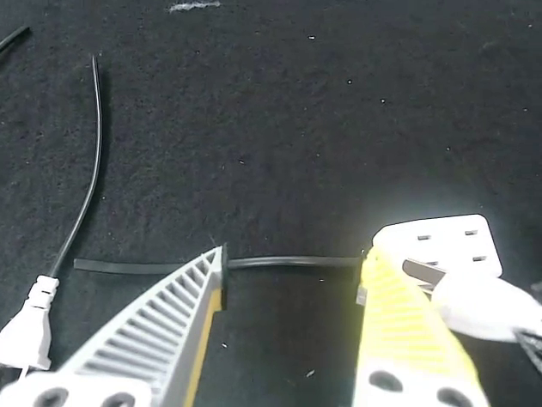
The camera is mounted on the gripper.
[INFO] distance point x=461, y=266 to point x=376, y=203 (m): 0.05
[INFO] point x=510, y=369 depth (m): 0.17
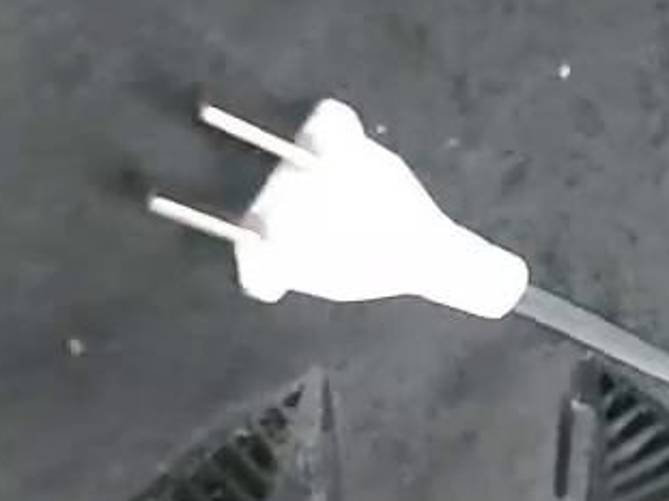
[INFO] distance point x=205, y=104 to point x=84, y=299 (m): 0.03
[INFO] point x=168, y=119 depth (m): 0.12
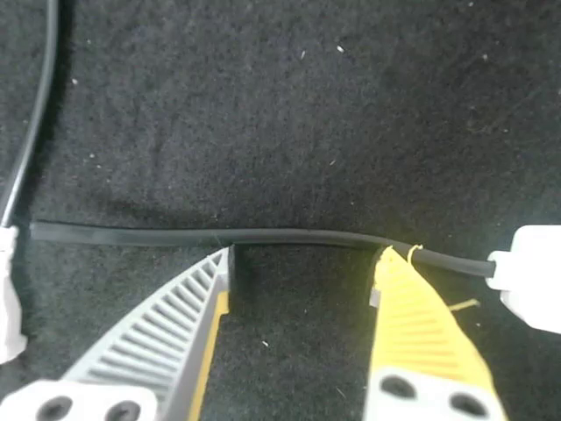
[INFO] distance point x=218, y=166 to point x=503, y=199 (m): 0.09
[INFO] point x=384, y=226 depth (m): 0.12
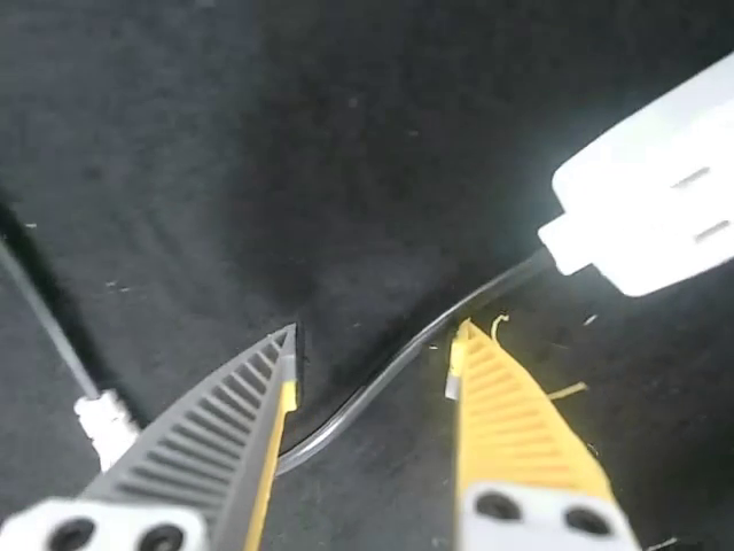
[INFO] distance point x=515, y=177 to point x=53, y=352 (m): 0.12
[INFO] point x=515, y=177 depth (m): 0.12
